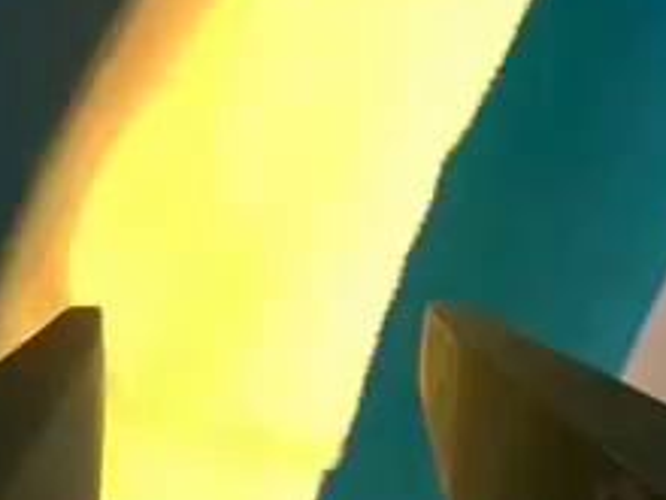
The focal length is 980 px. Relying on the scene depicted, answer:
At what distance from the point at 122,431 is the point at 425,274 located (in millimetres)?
88

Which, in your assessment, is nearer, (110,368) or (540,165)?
(110,368)

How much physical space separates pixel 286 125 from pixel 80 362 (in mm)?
55

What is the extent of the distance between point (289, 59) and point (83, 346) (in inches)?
2.19

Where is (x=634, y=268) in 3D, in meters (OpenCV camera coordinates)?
(0.054, 0.003, 0.193)

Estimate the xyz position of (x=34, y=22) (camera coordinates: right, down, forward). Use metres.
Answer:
(-0.046, -0.035, 0.144)

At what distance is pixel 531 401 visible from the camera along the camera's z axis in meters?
0.085

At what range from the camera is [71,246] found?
12.7 centimetres

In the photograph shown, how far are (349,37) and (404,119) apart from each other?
1.5 cm

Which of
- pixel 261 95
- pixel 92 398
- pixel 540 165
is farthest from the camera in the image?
pixel 540 165

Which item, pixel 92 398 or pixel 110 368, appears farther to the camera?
pixel 110 368

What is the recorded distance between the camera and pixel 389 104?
0.141 metres

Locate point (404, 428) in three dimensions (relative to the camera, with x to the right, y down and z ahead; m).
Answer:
(0.013, 0.035, 0.201)

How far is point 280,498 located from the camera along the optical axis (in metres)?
0.151

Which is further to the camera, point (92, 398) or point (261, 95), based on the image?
point (261, 95)

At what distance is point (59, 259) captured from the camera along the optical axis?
128 millimetres

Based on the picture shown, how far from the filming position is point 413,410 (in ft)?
0.662

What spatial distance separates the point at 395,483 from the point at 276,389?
6.4cm

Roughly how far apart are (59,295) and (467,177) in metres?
0.104

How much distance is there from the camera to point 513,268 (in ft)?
0.661

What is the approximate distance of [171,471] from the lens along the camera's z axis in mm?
141

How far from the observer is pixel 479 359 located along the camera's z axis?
94 mm

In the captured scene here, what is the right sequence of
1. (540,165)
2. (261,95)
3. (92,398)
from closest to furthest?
(92,398)
(261,95)
(540,165)
